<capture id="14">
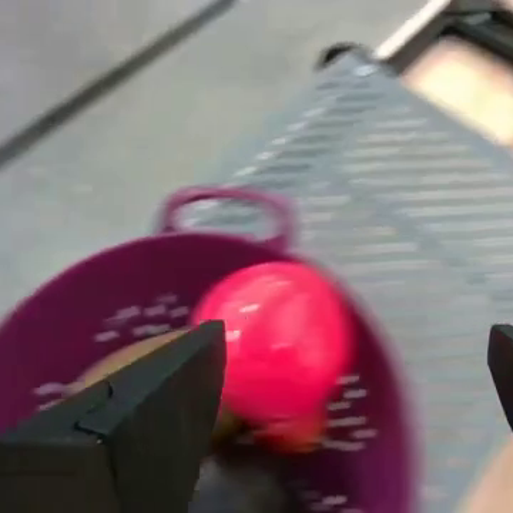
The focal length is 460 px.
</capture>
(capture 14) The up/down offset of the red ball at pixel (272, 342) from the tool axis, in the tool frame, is 0.018 meters down.
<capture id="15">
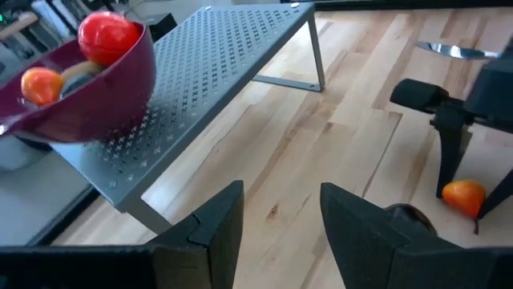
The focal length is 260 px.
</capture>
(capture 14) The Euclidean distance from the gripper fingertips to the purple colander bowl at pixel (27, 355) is 0.129 meters.
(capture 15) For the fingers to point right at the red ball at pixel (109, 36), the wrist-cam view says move up.
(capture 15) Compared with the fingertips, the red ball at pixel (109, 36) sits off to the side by 0.148 meters to the left.
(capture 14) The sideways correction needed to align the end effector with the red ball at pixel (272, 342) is 0.024 meters to the left.
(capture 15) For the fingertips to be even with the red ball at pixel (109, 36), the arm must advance 0.158 meters.
